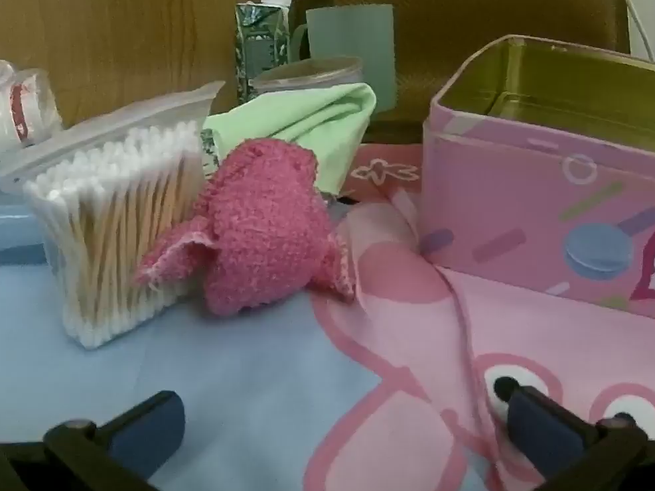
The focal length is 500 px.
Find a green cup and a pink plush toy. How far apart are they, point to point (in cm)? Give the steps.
Green cup: pixel (354, 29), depth: about 39.1 cm
Pink plush toy: pixel (262, 236), depth: about 16.1 cm
Difference across the image: about 20.7 cm
Depth difference = 39.1 - 16.1 = 23.0 cm
Distance = sqrt(difference across the image^2 + depth difference^2) = sqrt(20.7^2 + 23.0^2) = 30.9 cm
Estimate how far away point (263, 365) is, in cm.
16.5
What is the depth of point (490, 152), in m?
0.176
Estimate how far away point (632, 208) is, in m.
0.161
